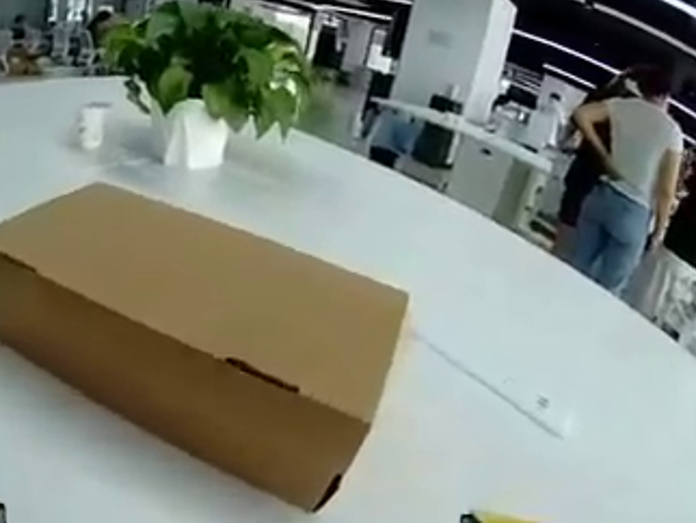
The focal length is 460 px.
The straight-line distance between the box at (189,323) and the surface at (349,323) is 0.102 m.
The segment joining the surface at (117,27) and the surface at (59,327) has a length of 0.599 m.
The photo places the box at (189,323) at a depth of 0.239 m.
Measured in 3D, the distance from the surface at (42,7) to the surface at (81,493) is 7.447 m.
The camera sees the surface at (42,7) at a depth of 4.904 m.
